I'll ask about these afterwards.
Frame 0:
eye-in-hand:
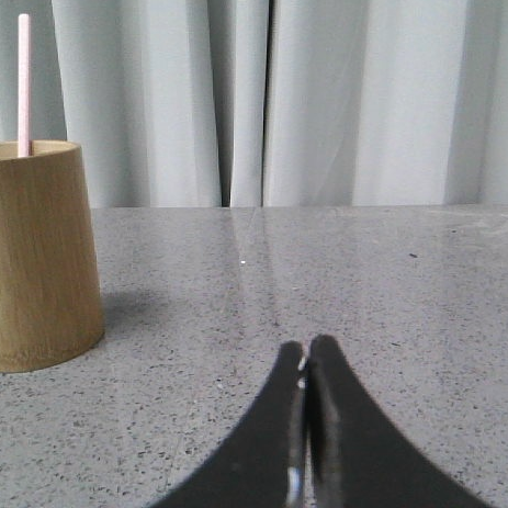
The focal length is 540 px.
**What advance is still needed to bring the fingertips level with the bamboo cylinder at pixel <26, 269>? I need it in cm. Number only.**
18.3

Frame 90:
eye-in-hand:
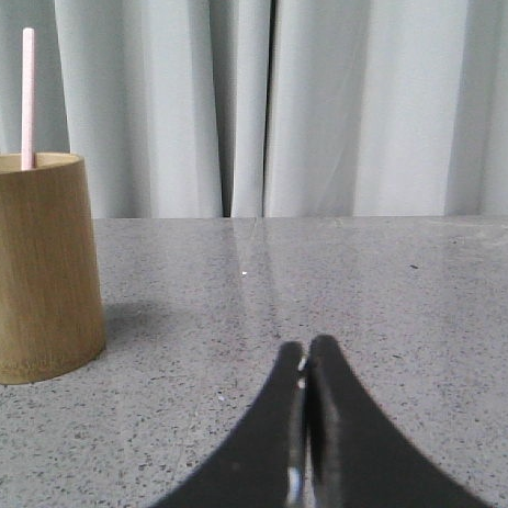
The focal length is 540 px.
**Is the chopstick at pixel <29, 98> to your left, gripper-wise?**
yep

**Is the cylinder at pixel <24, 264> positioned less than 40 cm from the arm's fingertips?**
yep

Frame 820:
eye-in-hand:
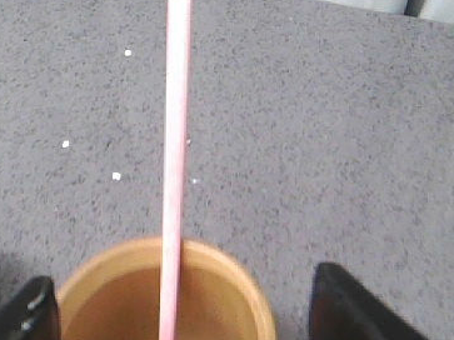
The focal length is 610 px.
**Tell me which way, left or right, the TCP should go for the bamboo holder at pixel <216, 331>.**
right

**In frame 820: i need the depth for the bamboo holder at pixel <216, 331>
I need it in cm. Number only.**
26.6

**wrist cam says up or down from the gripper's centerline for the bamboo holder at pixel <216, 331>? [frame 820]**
down

